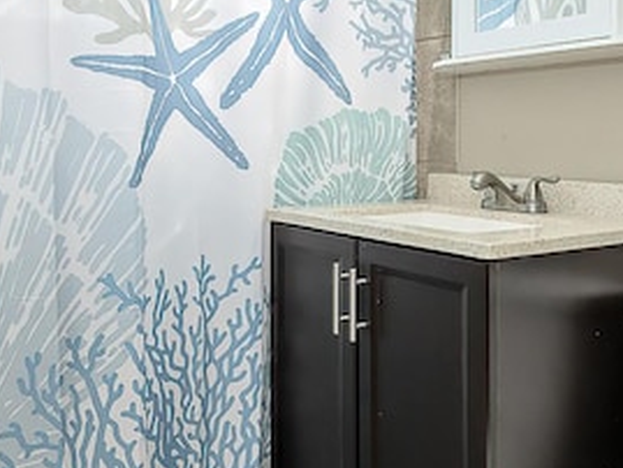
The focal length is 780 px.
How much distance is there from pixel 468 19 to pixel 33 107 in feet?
3.21

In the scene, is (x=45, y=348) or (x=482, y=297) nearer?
(x=482, y=297)

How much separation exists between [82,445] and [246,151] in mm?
689

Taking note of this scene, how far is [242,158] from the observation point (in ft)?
5.70

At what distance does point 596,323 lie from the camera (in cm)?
140

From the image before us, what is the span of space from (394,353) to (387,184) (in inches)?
24.5

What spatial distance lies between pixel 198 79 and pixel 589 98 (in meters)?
0.83

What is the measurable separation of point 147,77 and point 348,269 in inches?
22.4

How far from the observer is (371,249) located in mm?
1487

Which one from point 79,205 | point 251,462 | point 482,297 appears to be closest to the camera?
point 482,297

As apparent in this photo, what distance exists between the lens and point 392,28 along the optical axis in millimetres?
1946

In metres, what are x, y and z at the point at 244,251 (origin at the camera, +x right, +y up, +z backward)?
(-0.15, -0.03, -1.77)

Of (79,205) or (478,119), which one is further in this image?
(478,119)

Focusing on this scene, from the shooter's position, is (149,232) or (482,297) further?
(149,232)

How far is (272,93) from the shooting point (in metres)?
1.76

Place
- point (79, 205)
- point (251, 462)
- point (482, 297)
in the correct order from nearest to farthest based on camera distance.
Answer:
point (482, 297)
point (79, 205)
point (251, 462)

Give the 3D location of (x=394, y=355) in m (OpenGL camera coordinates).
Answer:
(0.15, -0.22, -1.47)

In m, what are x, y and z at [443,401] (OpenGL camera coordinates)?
(0.22, -0.28, -1.37)

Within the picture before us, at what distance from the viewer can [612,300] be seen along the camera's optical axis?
1.41 metres

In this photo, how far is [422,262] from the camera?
1.38m

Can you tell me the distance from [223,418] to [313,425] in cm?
21

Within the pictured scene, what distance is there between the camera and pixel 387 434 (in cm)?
150

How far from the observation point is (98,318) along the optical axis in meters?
1.58
